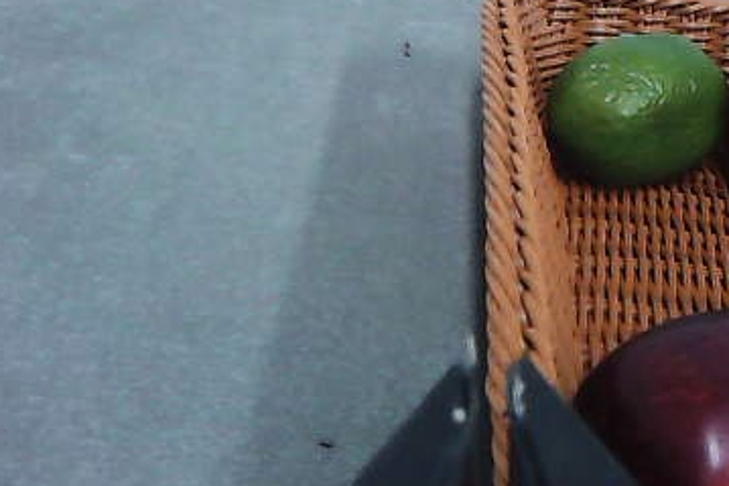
(1) Is the green lime at (640,102) narrow enough for the fingers, given they open to 3 cm? Write 1 for yes and 0 for no.
Solution: 0
(2) To move the green lime at (640,102) onto the spot where the wicker basket at (589,265) is, which way and how far in camera left/right, up/down and forward/back?
Solution: left 2.0 cm, down 5.8 cm, back 1.4 cm
